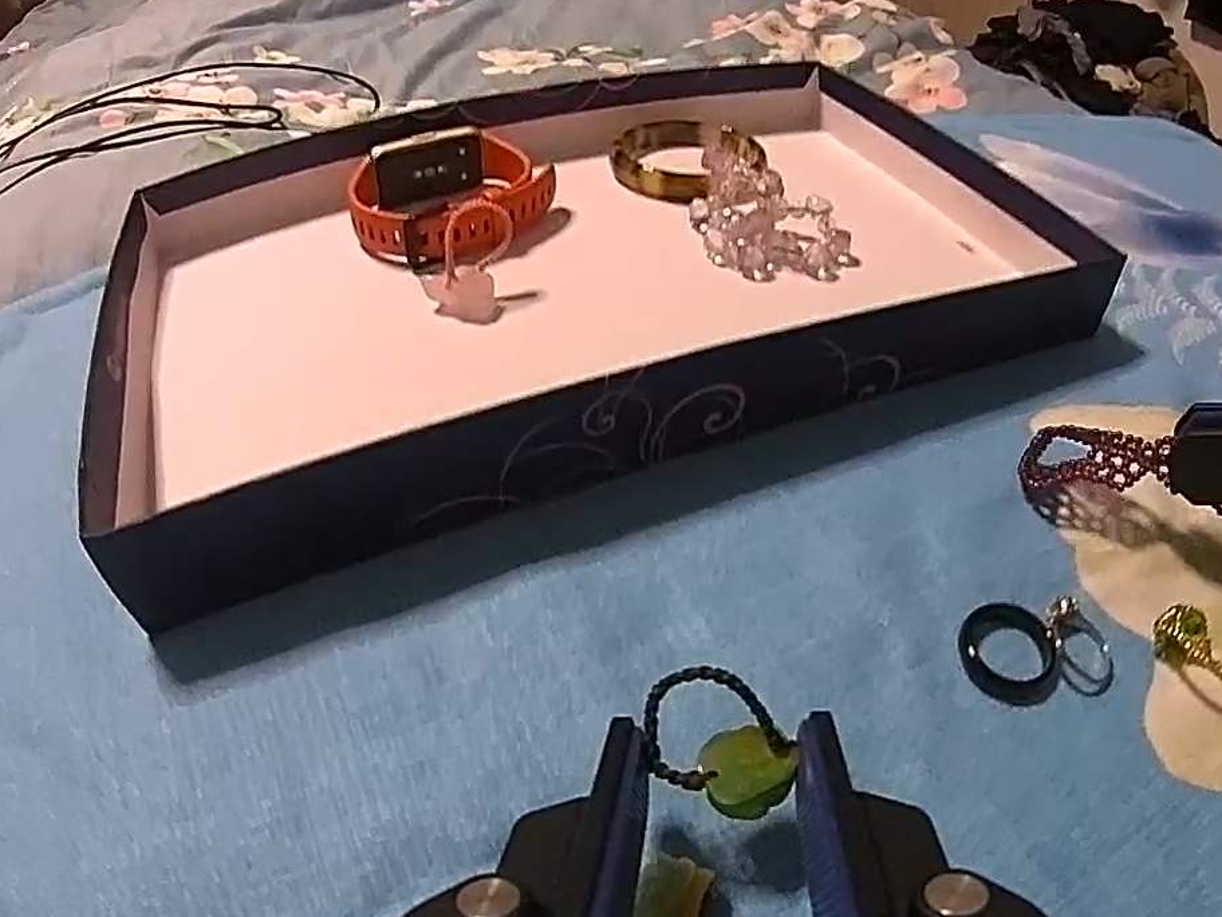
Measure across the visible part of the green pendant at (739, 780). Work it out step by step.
True size: about 1.4 cm
Opposite edges: (722, 815), (764, 734)
Apparent size = sqrt((764 - 722)^2 + (815 - 734)^2) = 91 px
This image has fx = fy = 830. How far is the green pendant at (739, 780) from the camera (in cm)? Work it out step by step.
Distance from the camera = focal length * true size / apparent size = 830 * 1.4 / 91 = 12.8 cm
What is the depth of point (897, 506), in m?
0.194
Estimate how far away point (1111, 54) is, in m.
1.333
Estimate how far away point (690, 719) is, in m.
0.152
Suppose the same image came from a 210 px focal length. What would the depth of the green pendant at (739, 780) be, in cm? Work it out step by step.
Distance from the camera = focal length * true size / apparent size = 210 * 1.4 / 91 = 3.2 cm
